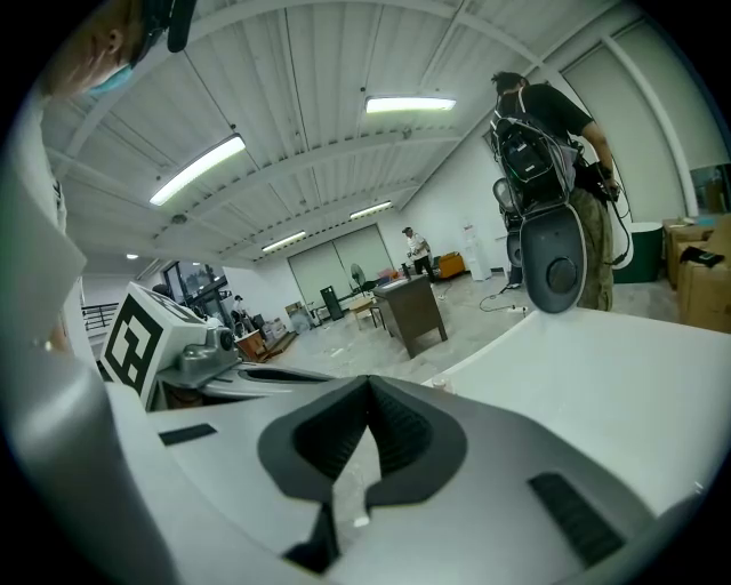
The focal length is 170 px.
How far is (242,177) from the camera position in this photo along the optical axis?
1.845 metres

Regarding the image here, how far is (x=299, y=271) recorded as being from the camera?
15.323 feet

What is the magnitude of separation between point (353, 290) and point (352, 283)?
20.2cm

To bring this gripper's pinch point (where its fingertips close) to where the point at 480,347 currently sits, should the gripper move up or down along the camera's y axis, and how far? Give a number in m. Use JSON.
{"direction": "down", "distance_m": 0.462}

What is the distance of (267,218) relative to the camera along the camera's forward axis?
129.00 inches

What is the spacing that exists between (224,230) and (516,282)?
5290mm

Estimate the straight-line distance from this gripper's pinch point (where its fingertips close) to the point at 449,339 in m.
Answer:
1.980

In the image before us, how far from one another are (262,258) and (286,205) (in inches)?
83.18

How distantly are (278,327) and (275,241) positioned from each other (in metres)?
2.523

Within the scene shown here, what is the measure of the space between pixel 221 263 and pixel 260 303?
1.568 meters

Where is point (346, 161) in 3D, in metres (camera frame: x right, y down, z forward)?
(-0.383, -2.314, 2.582)

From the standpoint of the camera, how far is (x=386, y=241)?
16.337ft

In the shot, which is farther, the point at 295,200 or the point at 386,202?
the point at 386,202

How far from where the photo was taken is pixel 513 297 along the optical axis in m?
1.936

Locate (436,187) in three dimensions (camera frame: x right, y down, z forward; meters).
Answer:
(1.766, -2.723, 3.872)

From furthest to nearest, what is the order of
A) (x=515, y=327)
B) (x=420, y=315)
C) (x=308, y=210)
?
(x=308, y=210) → (x=420, y=315) → (x=515, y=327)

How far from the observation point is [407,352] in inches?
75.76

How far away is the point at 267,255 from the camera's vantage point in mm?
4526

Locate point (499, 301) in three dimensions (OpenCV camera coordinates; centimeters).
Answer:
(182.4, 10.8, 205.6)

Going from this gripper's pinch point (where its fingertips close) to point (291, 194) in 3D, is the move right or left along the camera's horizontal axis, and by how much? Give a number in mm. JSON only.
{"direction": "left", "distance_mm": 1457}

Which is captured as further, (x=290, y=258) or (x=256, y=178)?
(x=290, y=258)

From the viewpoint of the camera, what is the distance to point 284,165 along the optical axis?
1.939 meters

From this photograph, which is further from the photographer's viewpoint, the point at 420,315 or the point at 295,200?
the point at 295,200

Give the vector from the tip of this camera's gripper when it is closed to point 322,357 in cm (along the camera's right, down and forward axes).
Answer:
(-76.9, 102.9, 266.1)

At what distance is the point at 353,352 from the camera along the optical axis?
2517 millimetres

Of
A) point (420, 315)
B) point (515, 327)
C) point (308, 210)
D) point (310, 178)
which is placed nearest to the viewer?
point (515, 327)

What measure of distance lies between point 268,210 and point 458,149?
13.530 feet
